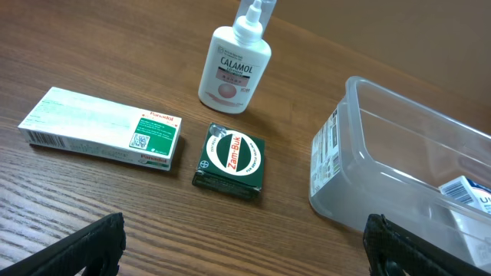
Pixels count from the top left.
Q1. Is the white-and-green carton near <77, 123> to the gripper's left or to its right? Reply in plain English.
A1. To line up with the white-and-green carton near <77, 123>, the gripper must shift left.

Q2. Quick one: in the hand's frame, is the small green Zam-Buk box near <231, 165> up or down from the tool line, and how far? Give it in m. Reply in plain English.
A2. The TCP, moving up or down in the gripper's frame to center on the small green Zam-Buk box near <231, 165>, needs to go 0.053 metres down.

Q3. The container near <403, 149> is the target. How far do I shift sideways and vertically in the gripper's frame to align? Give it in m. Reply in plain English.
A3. To center the container near <403, 149> on the tool axis, the gripper moves 0.202 metres right and 0.079 metres down.

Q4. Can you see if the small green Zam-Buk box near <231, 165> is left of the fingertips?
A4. Yes

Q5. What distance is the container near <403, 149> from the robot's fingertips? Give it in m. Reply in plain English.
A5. Right now, the container near <403, 149> is 0.300 metres from the gripper tips.

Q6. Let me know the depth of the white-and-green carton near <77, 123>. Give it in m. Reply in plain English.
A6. Measured from the camera, the white-and-green carton near <77, 123> is 0.208 metres away.

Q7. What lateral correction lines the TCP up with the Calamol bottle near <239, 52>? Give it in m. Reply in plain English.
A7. Lining my fingers up with the Calamol bottle near <239, 52> takes a sideways move of 0.006 metres left.

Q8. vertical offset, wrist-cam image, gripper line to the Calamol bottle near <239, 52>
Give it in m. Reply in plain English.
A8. The TCP, moving up or down in the tool frame to center on the Calamol bottle near <239, 52>, needs to go 0.041 metres up.

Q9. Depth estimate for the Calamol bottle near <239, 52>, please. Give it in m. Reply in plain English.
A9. The Calamol bottle near <239, 52> is at a depth of 0.243 metres.

